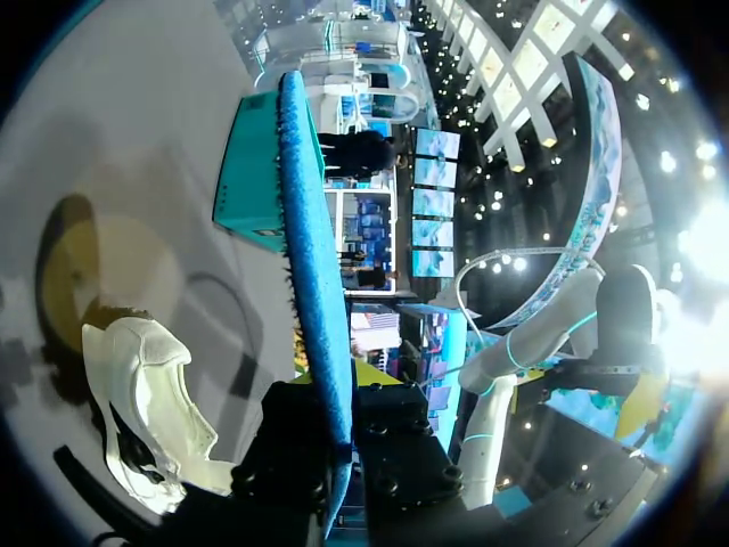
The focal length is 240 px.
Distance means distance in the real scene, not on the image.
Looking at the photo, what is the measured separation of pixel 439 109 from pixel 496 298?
589.3 cm

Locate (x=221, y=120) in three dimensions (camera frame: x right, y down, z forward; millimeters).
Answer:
(-253, -285, 331)

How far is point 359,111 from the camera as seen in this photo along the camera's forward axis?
5.078m

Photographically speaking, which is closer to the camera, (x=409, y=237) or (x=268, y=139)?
(x=268, y=139)

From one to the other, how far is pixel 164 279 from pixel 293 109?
317mm

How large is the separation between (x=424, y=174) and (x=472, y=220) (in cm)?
187.3

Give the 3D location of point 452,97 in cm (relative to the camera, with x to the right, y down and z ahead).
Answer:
(314.5, -575.1, 590.3)

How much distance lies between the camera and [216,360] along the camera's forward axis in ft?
1.227

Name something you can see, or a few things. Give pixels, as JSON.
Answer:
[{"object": "shoe", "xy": [147, 399]}, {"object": "insole", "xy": [310, 262]}]

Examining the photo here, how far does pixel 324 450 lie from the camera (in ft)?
0.192

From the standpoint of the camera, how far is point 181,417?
16.5cm

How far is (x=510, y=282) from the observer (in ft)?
15.584

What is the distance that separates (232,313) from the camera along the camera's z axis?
45.1cm

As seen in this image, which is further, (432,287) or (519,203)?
(432,287)

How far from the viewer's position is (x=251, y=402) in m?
0.494

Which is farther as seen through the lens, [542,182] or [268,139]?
[542,182]

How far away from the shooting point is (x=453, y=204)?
6.239 metres

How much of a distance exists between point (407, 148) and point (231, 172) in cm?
706.5
